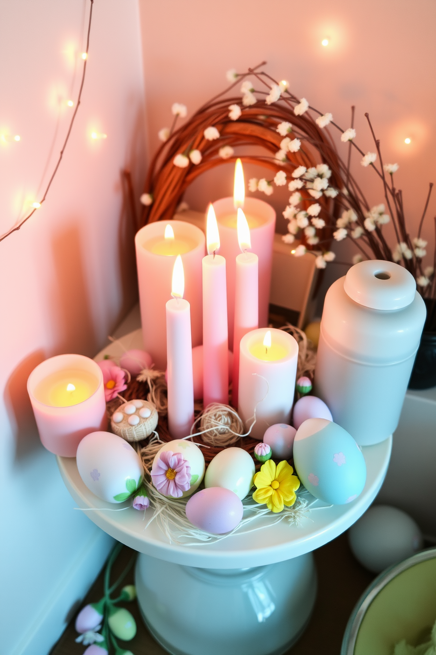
Q: Planning a pinch grasp on the pastel mini egg at column 328, row 461: how wide is it? [inches] Just the number.
A: 1.9
Q: The pink taper candle at column 214, row 321 — real length? [inches] Just the number.
A: 5.9
Q: how wide would u say the pink taper candle at column 214, row 321 is
[inches] Just the number.
A: 0.7
Q: Estimate the real-world distance between the pastel mini egg at column 328, row 461 and the pink taper candle at column 214, row 321. [inches] Just the number.
A: 5.3
Q: Give me the range from the camera to the pastel mini egg at column 328, row 461. [inches] Just the number.
A: 22.5
